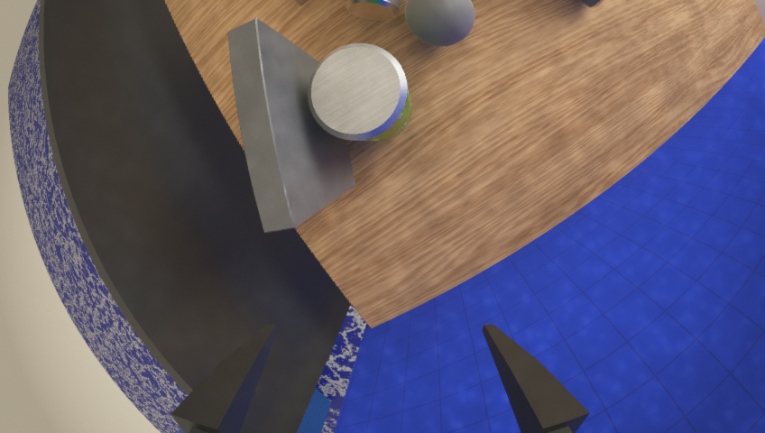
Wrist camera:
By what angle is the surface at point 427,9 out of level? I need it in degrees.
Approx. 30°
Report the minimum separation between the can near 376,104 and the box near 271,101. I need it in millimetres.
Approx. 8mm
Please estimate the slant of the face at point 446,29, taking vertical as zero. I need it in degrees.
Approx. 38°
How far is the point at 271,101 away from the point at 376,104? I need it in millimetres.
Approx. 63mm
